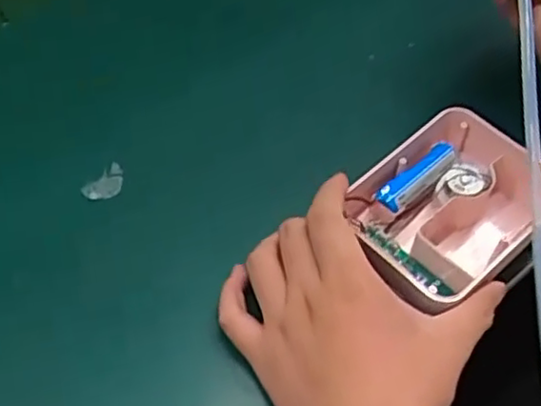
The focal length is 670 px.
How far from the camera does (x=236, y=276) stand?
0.425 meters

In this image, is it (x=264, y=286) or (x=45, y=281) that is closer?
(x=264, y=286)

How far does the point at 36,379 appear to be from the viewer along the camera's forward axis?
524 millimetres

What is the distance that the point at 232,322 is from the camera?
40.1 centimetres

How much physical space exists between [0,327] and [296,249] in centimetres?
25.9

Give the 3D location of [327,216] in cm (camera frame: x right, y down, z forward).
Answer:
(3.3, 0.8, 38.9)

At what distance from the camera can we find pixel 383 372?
34.9 cm

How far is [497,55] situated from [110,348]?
0.395 meters

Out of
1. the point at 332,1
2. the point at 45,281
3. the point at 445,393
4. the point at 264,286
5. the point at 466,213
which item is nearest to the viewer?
the point at 445,393

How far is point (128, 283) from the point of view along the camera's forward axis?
53.8cm

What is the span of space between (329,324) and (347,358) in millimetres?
21

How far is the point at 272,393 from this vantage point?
1.216 ft

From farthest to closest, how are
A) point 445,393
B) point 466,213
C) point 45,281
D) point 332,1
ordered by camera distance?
point 332,1, point 45,281, point 466,213, point 445,393

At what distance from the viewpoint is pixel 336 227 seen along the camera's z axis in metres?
0.384

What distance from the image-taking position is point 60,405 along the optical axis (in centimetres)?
53.6

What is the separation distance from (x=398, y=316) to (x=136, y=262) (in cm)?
24.4

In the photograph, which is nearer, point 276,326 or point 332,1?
point 276,326

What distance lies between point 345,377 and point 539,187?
174 mm

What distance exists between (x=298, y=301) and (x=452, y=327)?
9.0cm

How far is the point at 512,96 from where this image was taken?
0.548 metres

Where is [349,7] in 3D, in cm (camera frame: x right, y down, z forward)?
(6.6, -16.6, 58.0)

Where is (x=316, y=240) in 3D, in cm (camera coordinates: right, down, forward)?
(2.6, 2.2, 38.1)

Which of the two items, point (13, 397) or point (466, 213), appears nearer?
point (466, 213)
